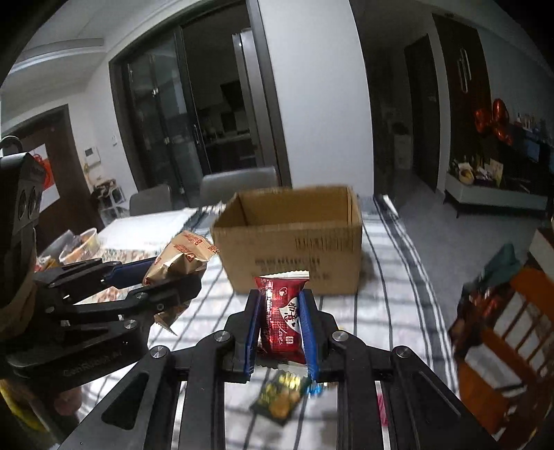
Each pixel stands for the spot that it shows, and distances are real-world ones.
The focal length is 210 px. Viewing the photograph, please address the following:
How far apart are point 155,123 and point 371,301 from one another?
208.9 centimetres

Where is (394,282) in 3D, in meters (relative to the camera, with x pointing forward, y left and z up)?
(0.359, -0.216, -0.084)

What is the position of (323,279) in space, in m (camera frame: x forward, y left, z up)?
(0.340, -0.071, -0.066)

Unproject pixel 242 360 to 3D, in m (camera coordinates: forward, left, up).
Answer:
(0.069, 0.014, -0.045)

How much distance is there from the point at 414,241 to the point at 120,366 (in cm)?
188.1

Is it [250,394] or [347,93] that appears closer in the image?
[250,394]

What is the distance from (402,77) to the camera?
86.39 inches

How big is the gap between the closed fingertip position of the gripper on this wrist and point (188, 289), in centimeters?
6.4

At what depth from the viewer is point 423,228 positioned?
163.5 centimetres

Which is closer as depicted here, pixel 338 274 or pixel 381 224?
pixel 338 274

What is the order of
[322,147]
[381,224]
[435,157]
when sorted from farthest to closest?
[435,157] > [322,147] > [381,224]

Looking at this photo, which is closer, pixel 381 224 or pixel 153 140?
pixel 381 224

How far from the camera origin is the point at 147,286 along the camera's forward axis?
0.365 ft

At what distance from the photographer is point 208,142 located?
3379mm

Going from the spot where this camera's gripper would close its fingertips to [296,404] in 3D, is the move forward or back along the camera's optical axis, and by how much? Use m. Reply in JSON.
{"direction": "forward", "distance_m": 0.087}

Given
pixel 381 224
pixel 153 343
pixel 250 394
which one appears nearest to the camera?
pixel 250 394

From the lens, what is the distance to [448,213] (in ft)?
5.776

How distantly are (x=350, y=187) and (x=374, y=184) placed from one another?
3.910 feet

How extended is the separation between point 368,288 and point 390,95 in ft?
12.048

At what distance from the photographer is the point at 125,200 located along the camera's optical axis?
1.899 metres

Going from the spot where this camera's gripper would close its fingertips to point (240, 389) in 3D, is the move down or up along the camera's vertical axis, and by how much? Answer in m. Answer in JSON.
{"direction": "down", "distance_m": 0.177}

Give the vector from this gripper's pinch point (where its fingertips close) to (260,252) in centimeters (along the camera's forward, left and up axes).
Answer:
(20.0, 3.1, 1.4)

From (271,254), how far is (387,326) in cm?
22.0

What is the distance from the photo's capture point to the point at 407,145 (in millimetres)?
2740

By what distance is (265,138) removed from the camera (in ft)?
4.985

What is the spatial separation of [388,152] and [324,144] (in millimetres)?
2385

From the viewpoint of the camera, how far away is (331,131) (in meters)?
1.248
